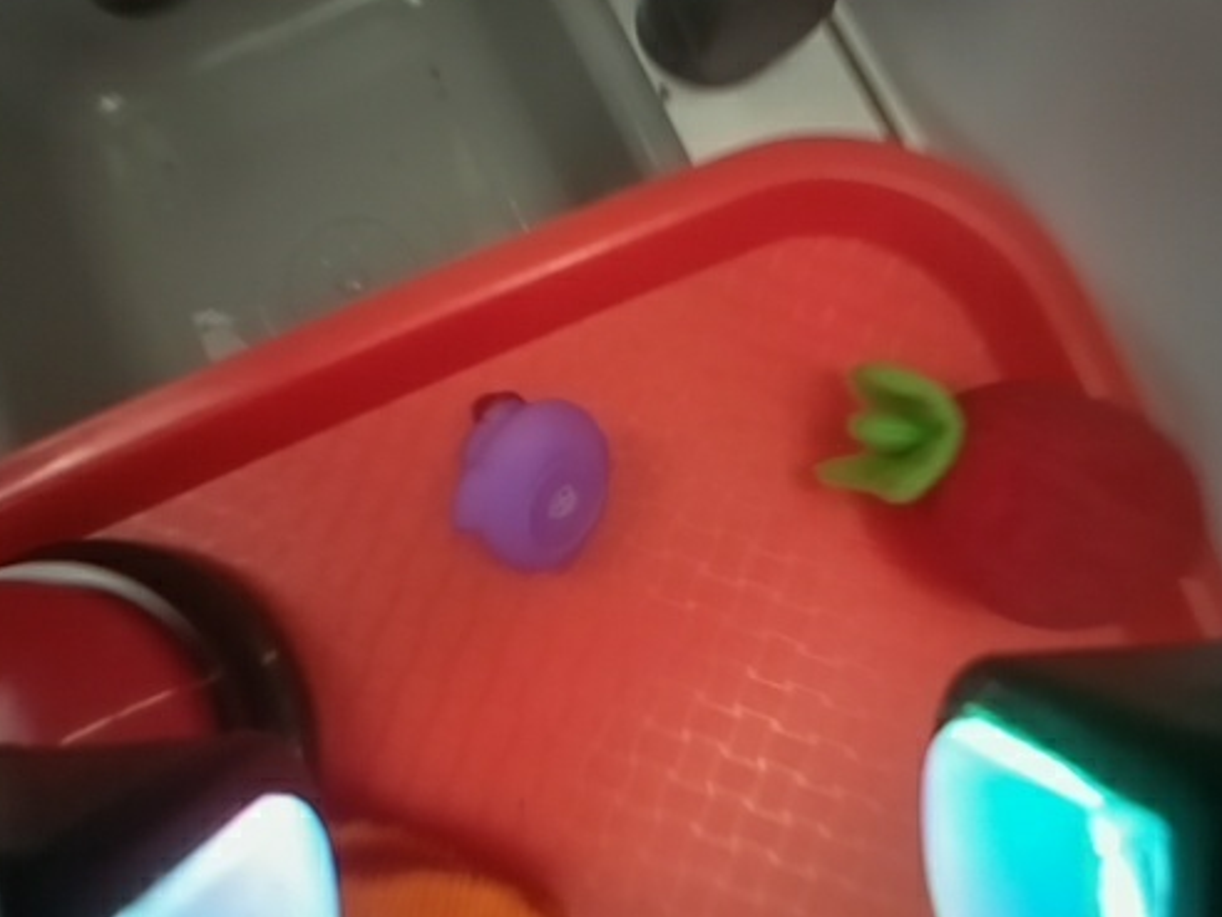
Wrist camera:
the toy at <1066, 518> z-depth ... 6 in
